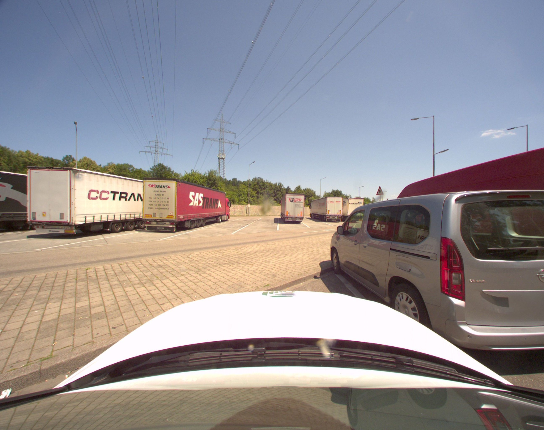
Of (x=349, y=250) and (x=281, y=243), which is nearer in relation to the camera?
(x=349, y=250)

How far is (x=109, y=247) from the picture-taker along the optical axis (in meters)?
9.41

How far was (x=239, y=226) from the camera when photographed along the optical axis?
21.7m

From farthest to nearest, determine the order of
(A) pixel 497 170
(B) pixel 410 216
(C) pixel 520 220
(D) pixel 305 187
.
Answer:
(D) pixel 305 187, (A) pixel 497 170, (B) pixel 410 216, (C) pixel 520 220

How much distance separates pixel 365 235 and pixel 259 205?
159 ft

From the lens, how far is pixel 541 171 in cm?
309

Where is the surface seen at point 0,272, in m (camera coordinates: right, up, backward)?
(-7.01, -1.47, -5.19)

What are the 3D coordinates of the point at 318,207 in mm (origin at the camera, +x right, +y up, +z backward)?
(8003, 1103, -37762)

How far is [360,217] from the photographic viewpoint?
13.0 feet

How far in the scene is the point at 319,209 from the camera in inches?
1480

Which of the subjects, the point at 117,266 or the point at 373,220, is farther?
the point at 117,266

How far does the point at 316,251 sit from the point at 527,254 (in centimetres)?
575

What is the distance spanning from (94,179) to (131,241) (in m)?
4.90

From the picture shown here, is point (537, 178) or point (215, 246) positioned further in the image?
point (215, 246)

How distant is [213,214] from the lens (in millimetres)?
23650

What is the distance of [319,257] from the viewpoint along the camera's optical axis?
6.62 metres

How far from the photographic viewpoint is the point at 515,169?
3442 millimetres

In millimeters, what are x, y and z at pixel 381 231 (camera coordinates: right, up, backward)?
(1651, -281, -3197)

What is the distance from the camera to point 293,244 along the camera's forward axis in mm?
9283

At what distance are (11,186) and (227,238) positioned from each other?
49.9 feet

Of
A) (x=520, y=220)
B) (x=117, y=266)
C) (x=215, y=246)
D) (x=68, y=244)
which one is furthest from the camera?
(x=68, y=244)

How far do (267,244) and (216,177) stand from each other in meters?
39.6

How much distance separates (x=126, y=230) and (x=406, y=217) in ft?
60.7
